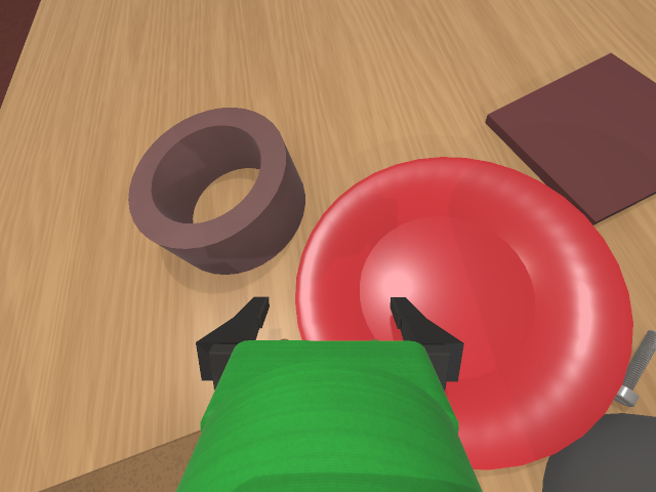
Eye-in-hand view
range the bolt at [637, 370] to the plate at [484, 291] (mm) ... 75
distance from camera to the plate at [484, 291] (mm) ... 187
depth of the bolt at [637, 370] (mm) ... 155
